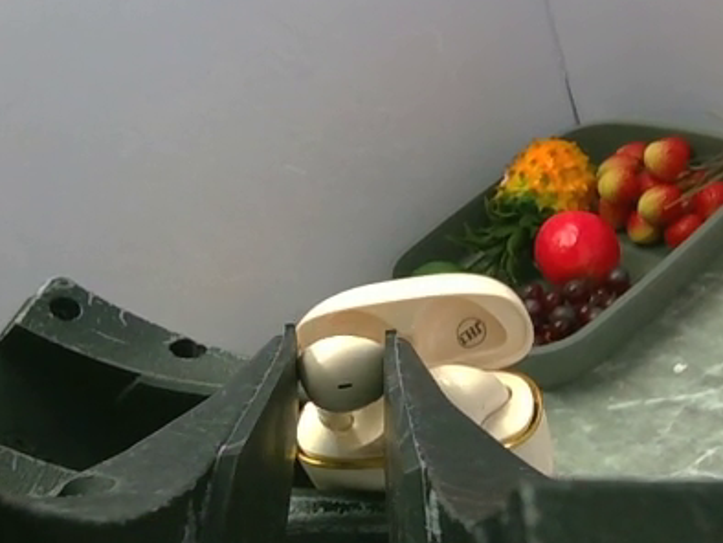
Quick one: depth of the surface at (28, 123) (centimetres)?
62.9 centimetres
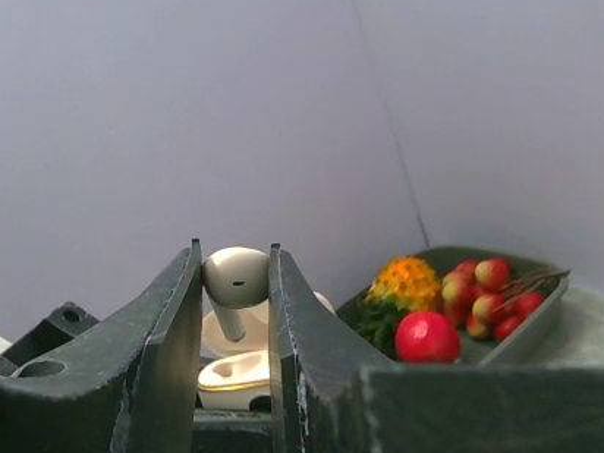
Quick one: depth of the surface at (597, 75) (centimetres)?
66.1 centimetres
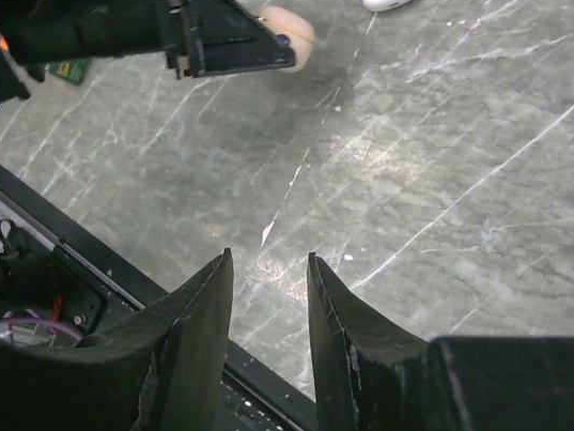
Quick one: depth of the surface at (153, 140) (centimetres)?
49.5 centimetres
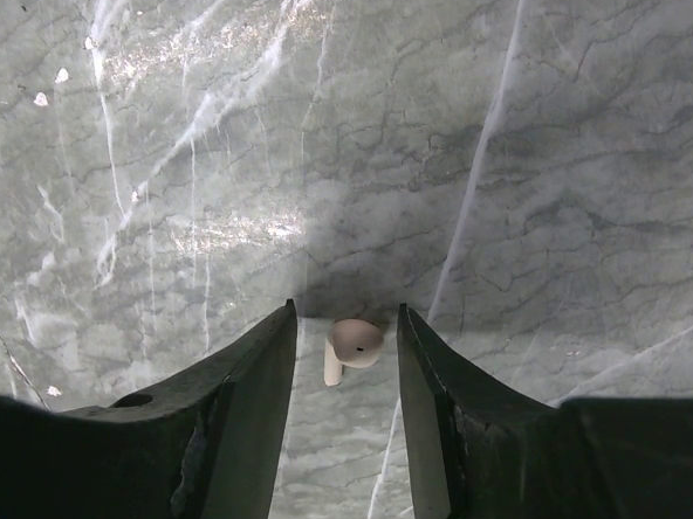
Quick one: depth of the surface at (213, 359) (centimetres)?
10.0 centimetres
